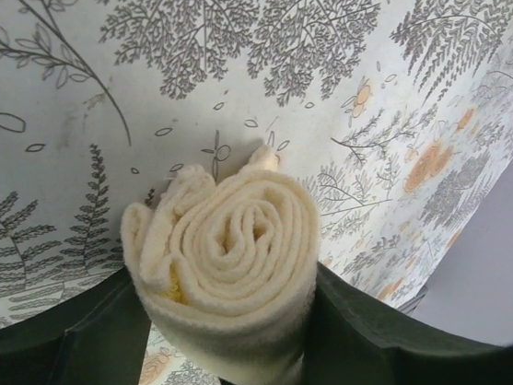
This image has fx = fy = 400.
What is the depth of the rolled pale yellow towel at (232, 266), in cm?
11.8
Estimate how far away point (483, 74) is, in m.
0.28
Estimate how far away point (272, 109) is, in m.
0.15
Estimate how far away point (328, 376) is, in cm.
9.7
